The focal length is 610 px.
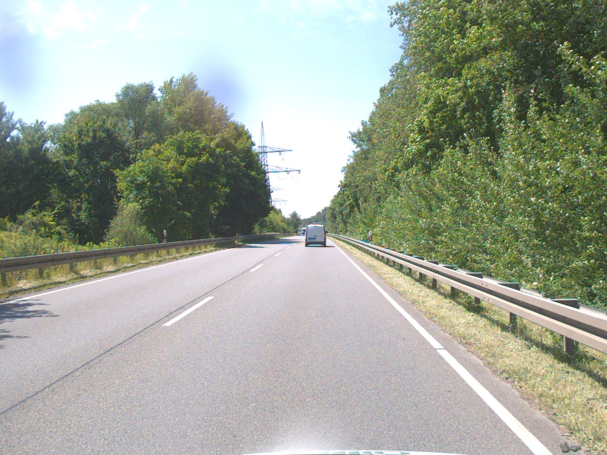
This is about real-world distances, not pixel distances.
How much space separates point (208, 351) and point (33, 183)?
56.2 meters

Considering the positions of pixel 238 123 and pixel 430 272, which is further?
pixel 238 123

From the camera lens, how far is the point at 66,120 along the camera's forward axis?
212ft

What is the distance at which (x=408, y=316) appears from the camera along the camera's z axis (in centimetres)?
1053

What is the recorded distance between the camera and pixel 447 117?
2309 centimetres

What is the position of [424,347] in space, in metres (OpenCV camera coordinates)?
(1.56, 1.47, 7.84)

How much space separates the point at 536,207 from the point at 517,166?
3.44ft

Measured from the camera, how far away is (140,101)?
64.6m

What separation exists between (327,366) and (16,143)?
5728cm

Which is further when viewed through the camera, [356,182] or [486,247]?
[356,182]

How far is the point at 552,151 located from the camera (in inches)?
421

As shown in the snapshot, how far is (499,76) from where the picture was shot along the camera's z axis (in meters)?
17.0

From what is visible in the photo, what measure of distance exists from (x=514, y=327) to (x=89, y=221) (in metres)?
52.2

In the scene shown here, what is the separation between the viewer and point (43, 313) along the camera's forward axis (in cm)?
1106

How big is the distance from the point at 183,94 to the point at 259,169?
13.3 metres

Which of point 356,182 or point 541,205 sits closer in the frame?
point 541,205

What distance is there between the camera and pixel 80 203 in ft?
185

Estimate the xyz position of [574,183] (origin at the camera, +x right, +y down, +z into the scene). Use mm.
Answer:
(4360, -675, 9662)

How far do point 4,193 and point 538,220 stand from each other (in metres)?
52.8

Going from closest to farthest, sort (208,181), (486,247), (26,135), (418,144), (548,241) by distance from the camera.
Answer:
(548,241) → (486,247) → (418,144) → (208,181) → (26,135)

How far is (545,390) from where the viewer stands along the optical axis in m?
5.53

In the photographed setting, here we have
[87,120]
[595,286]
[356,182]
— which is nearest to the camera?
[595,286]

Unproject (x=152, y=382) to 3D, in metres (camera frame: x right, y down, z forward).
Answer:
(-1.50, 1.46, 6.17)
